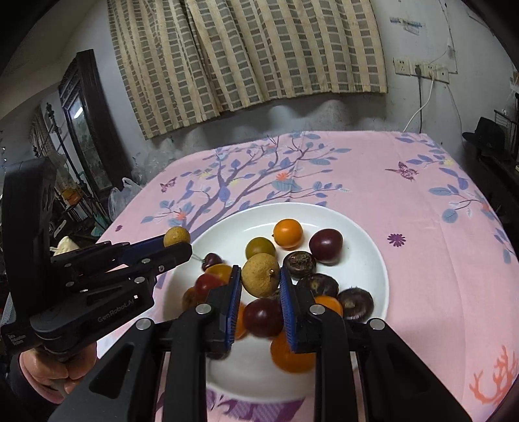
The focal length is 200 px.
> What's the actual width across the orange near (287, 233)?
Approximately 37 millimetres.
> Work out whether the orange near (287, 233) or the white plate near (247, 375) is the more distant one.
The orange.
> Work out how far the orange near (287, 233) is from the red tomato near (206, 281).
Approximately 113 millimetres.
